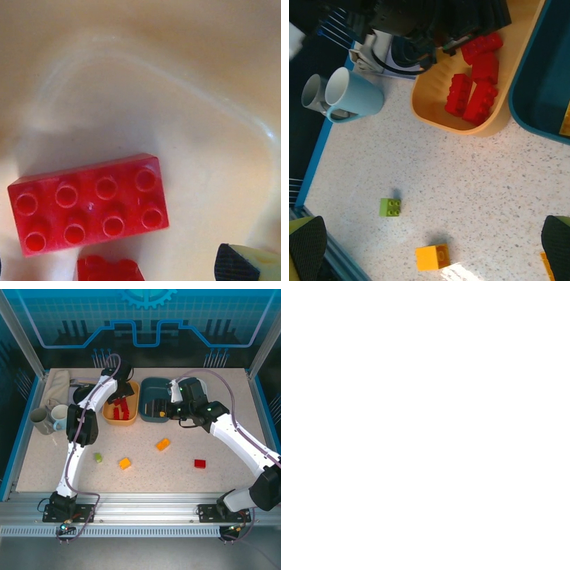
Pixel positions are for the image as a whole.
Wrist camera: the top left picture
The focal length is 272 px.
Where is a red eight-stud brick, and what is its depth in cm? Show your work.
Pixel: (88, 204)
Opposite edges: (15, 219), (163, 190)
Size in the image = sqrt((163 - 15)**2 + (219 - 190)**2) = 151 px
Real size ~ 6.1 cm
Distance from the camera = focal length * real size / size in the image = 272 * 6.1 / 151 = 11.0 cm
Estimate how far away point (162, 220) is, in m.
0.111
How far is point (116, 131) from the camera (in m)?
0.129
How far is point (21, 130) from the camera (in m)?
0.122
